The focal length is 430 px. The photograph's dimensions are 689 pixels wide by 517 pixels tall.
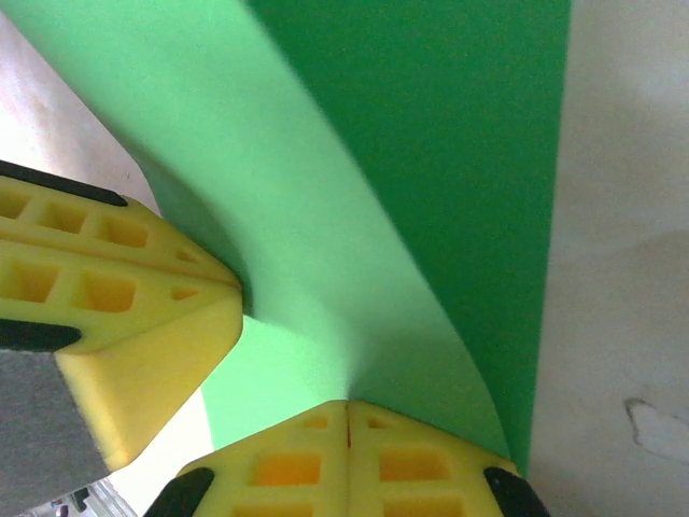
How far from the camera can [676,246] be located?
0.154ft

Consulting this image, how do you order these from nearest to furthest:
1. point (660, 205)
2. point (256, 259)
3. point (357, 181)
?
point (660, 205), point (357, 181), point (256, 259)

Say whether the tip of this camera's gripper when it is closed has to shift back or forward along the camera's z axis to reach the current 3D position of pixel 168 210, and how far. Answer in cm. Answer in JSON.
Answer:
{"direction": "forward", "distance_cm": 1.9}

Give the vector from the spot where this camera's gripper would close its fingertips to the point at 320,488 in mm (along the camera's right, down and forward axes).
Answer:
(-4, -4, -34)

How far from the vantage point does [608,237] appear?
5.1 cm

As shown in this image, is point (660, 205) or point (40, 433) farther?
point (40, 433)

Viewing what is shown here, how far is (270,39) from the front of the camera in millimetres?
71

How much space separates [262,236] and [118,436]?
4.7cm

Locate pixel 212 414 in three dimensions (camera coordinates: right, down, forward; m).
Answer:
(-0.043, 0.049, 0.137)

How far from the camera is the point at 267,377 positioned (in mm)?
108

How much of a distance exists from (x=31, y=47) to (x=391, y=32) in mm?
138

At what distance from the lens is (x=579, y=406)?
0.197 ft

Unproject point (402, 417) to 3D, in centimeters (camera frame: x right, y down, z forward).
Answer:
(1.1, 3.0, 8.1)

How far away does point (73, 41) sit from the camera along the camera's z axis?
106 millimetres

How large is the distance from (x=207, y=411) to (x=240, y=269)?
0.218 ft

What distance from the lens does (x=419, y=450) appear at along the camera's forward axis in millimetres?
71

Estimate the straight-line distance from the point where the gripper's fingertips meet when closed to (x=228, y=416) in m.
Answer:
0.05

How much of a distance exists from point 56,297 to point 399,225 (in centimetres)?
5.9

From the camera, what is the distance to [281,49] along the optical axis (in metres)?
0.07

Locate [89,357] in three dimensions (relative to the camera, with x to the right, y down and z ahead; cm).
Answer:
(-4.0, 1.5, 6.6)

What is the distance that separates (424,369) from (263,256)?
0.04 meters

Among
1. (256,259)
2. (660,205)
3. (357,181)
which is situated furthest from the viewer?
(256,259)

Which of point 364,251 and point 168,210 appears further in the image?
point 168,210

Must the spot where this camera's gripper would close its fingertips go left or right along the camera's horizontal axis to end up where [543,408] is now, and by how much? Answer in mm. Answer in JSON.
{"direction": "right", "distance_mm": 30}

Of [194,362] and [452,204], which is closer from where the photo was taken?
[452,204]

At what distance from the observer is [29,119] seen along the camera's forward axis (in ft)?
0.52

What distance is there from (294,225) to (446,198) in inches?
1.28
